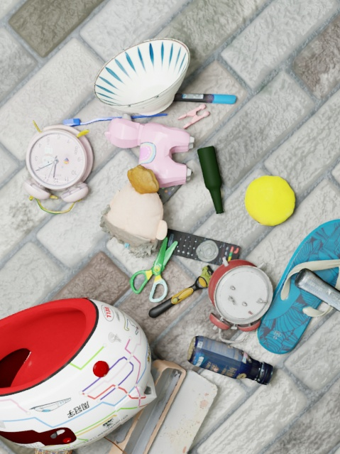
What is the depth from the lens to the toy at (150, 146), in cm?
115.0
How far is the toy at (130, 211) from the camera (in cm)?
113.6
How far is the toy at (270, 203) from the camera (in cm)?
119.5
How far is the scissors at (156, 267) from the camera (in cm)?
118.8
